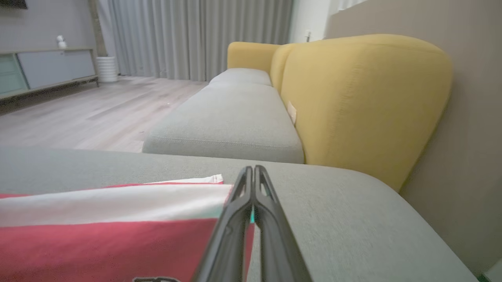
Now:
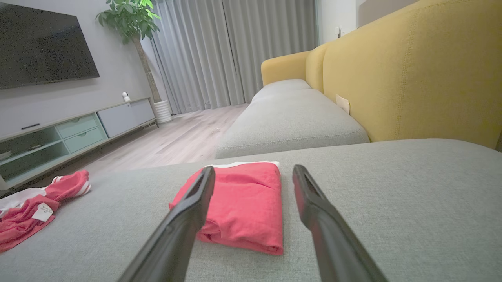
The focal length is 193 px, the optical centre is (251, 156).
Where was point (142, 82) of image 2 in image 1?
[85, 28]
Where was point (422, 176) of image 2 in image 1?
[325, 218]
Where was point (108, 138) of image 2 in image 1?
[28, 88]
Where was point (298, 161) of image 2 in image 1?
[219, 177]
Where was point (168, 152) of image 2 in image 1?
[101, 121]
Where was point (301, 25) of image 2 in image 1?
[276, 16]
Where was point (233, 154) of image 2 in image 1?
[164, 147]
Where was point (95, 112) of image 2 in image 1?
[14, 53]
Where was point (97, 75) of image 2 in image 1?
[24, 6]
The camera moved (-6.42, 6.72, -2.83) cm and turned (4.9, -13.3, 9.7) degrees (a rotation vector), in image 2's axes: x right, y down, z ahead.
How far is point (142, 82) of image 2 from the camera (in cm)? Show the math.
Same point in image 1: (85, 28)
Lens distortion: too large to triangulate
Depth by eye: about 335.9 cm
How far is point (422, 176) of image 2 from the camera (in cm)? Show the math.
Same point in image 1: (325, 218)
Lens distortion: too large to triangulate
Depth by eye: about 29.5 cm
